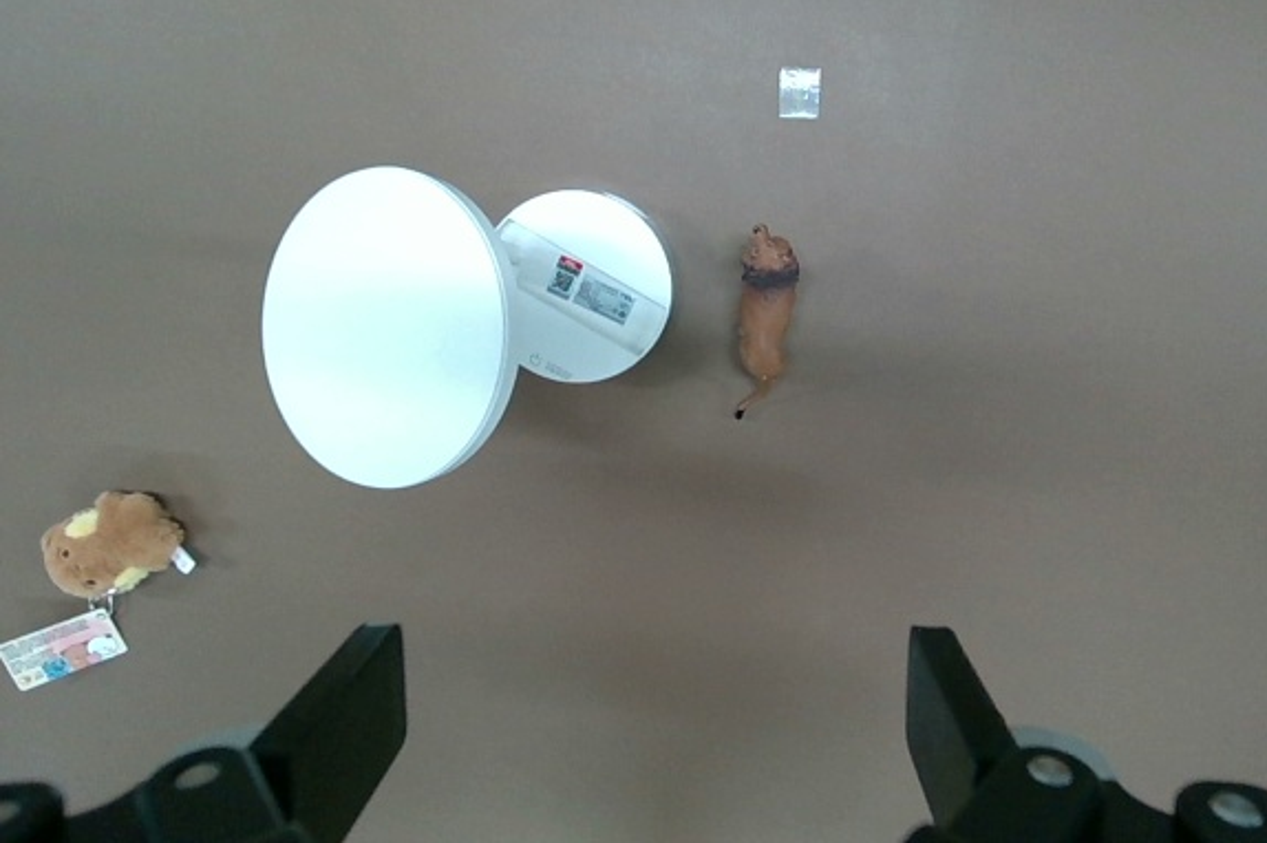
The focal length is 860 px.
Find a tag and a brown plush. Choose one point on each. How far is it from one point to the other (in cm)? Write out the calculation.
Tag: at (60, 649), depth ≈ 59.0 cm
Brown plush: at (124, 539), depth ≈ 55.5 cm
Gap across the image ≈ 10.9 cm
Depth gap = 59.0 - 55.5 = 3.5 cm
Distance = sqrt(gap across the image^2 + depth gap^2) = sqrt(10.9^2 + 3.5^2) = 11.4 cm
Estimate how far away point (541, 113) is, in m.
0.53
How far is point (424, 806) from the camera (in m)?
0.62
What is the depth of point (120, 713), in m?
0.61
